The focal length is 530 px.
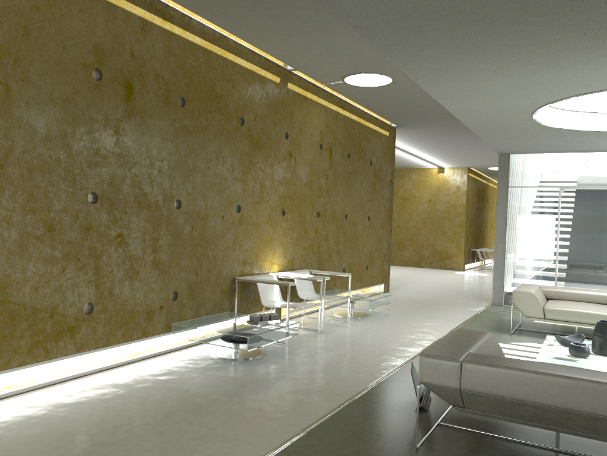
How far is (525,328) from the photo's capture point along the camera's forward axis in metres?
7.25

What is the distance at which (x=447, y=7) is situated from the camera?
3286 mm

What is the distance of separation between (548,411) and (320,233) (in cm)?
523

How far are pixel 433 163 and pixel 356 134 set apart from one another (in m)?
7.88

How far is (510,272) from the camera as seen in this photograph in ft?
30.5

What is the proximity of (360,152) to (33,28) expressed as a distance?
6.06 meters

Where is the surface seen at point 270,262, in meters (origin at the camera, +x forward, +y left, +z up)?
(6.68, 0.42, -0.44)

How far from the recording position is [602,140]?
7661 mm

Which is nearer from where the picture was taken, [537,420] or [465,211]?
[537,420]

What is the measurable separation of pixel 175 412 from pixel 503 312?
647 centimetres

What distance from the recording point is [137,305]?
15.5ft

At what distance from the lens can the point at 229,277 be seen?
5.92 m

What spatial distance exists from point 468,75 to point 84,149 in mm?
3354

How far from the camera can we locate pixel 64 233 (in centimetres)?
406

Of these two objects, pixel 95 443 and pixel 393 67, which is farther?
pixel 393 67

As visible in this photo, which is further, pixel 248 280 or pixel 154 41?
pixel 248 280

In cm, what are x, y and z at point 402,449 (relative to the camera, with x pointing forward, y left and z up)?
(313, -59, -131)

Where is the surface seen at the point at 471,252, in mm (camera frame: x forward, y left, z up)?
(17738, -5671, -830)

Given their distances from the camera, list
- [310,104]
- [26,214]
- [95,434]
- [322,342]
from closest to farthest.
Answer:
[95,434], [26,214], [322,342], [310,104]

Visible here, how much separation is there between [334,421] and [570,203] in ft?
23.1

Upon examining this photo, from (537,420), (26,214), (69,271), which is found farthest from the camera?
(69,271)

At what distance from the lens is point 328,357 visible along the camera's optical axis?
5.22 meters

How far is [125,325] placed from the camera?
15.2 ft
